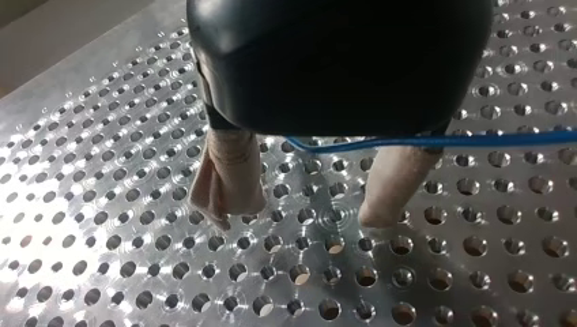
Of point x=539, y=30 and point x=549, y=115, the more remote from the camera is point x=539, y=30.
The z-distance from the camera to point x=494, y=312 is 150 mm.
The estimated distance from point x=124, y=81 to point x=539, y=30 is 260 mm.
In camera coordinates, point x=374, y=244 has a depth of 176 mm.
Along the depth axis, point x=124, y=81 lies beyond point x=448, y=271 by 129 mm.
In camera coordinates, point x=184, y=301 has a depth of 183 mm.
